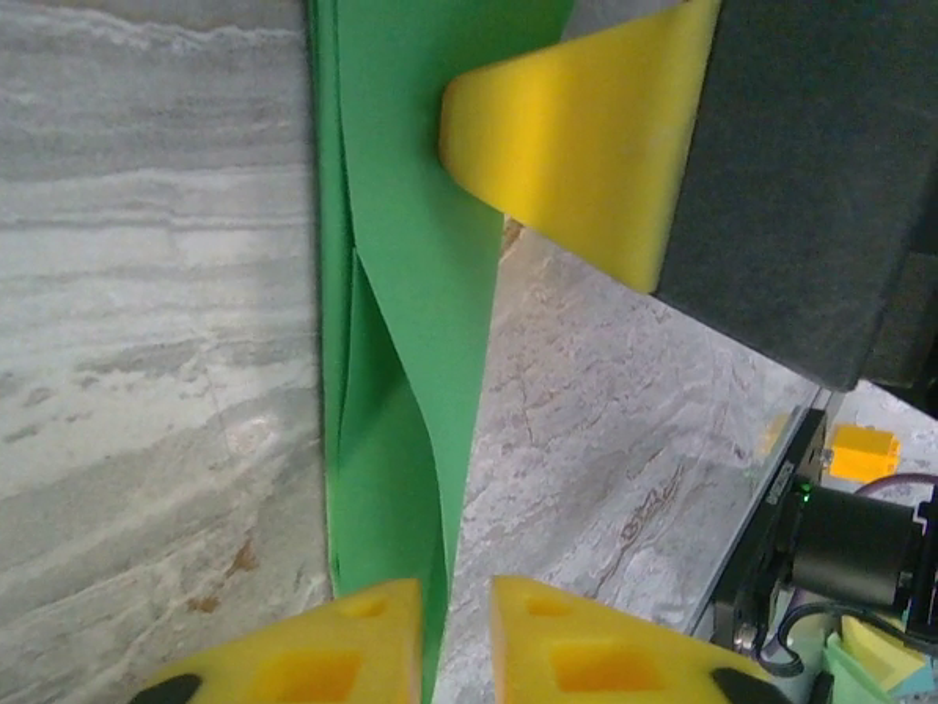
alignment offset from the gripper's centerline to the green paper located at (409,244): 7 mm to the left; 48 mm up.
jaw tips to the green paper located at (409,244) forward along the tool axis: 30 mm.
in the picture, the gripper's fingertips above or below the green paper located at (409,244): Below.
